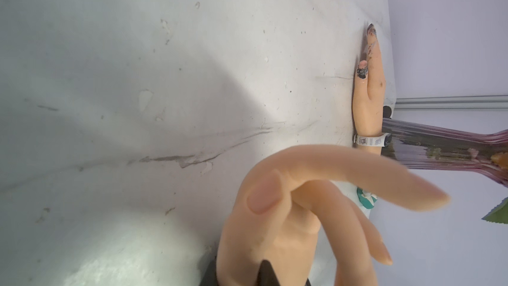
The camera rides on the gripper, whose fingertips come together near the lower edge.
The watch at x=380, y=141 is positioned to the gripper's right.
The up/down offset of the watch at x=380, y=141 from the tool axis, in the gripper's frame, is 0.044 meters down.
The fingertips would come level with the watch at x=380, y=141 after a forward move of 0.261 meters.
